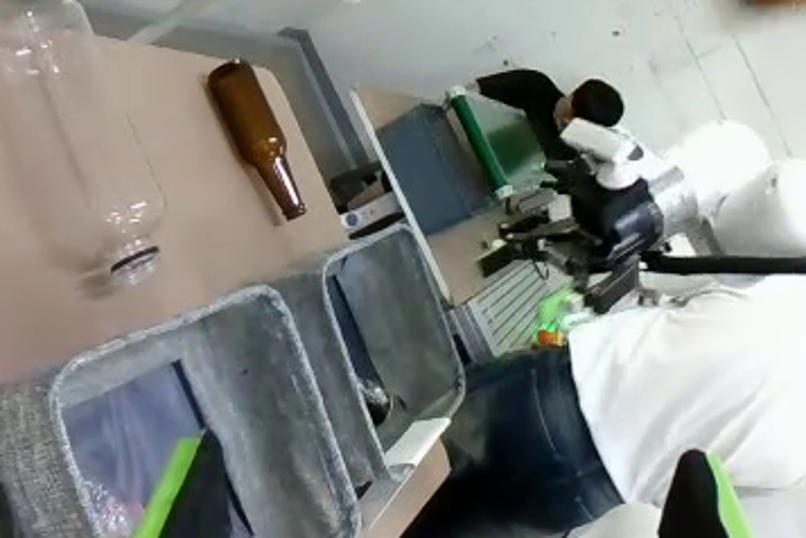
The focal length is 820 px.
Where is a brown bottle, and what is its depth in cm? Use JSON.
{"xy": [242, 105], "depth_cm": 87.6}
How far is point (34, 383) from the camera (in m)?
0.40
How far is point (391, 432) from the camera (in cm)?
88.3
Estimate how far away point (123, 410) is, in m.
0.59
